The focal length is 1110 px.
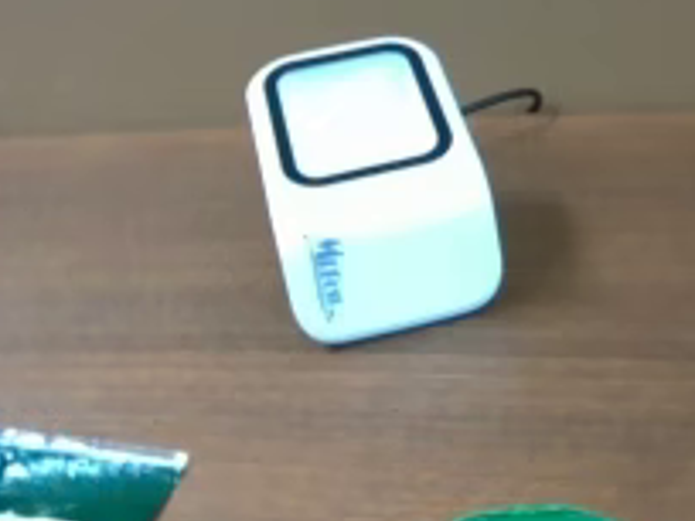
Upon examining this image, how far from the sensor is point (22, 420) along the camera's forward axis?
0.464 metres

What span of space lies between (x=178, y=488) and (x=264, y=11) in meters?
0.329

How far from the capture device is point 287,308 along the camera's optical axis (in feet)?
1.636

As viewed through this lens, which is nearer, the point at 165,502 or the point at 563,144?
the point at 165,502

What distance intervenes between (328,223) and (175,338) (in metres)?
0.098

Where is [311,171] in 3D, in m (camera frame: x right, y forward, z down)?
(-0.013, 0.455, -0.037)

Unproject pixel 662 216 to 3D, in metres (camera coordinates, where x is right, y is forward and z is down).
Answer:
(0.148, 0.504, -0.020)

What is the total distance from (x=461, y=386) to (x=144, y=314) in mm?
162

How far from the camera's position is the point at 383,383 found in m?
0.438

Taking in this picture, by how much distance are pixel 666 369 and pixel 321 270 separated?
139 mm

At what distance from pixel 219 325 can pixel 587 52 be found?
10.26 inches

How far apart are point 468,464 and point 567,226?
16.4cm

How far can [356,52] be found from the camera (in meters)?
0.502

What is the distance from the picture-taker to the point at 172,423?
1.449 feet

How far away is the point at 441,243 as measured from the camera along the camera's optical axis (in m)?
0.446

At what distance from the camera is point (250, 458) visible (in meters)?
0.416

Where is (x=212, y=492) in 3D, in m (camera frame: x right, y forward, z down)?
(-0.045, 0.404, 0.080)

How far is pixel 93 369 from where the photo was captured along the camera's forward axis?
485mm

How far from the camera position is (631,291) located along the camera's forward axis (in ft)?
1.499
